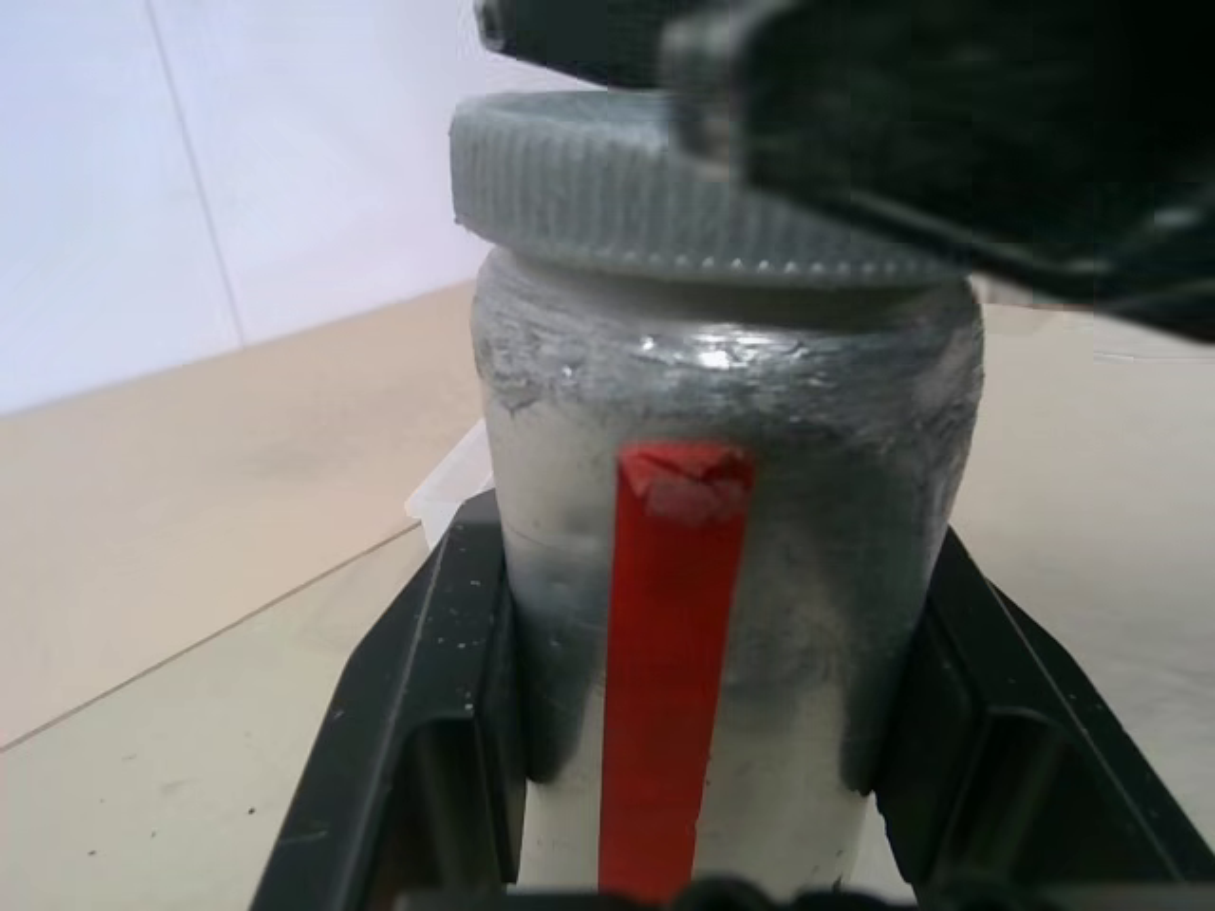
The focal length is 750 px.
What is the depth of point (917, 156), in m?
0.053
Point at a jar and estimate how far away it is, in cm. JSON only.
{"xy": [722, 572], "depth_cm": 5.7}
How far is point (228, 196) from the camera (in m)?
0.637
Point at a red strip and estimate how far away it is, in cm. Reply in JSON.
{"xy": [665, 665], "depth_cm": 6.0}
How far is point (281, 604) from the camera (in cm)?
30.4
